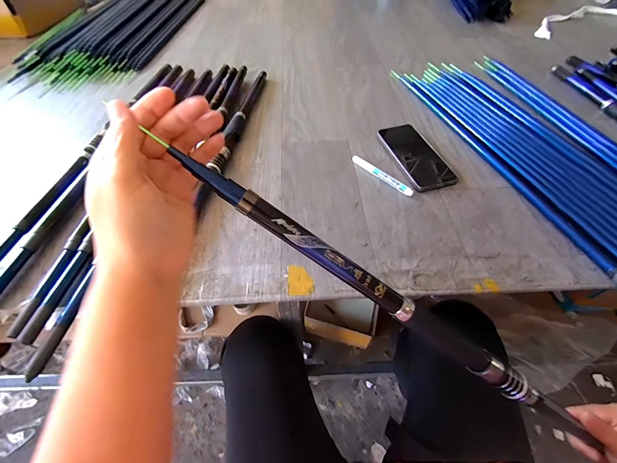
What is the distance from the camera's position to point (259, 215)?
0.763 ft

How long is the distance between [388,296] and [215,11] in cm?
115.9

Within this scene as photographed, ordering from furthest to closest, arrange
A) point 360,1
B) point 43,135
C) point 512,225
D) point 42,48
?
point 360,1 → point 42,48 → point 43,135 → point 512,225

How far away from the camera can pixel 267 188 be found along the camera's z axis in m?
0.47

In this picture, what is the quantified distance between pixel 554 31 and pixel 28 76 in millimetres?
1450

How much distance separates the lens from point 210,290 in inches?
14.51

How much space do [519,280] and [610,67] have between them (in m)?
0.69

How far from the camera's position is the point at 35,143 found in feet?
1.86

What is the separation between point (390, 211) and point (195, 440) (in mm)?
947

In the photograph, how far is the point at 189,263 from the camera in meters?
0.39

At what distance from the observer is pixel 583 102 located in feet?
2.13

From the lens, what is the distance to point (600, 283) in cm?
37.9

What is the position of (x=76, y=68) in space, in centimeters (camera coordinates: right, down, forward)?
(-56.2, -39.4, 69.7)

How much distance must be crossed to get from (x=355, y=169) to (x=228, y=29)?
2.321 feet

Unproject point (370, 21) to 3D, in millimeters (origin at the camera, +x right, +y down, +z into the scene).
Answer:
(198, -674, 943)

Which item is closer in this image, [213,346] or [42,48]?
[42,48]

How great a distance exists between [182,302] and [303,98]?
499 millimetres

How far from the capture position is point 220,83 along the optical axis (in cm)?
63.2

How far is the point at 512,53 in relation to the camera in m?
0.81

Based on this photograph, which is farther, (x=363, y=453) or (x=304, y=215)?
(x=363, y=453)

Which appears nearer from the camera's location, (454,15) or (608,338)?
(608,338)

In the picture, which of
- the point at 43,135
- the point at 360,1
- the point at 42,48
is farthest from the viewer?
the point at 360,1

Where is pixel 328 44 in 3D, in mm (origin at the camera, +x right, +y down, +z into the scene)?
(55, -522, 818)
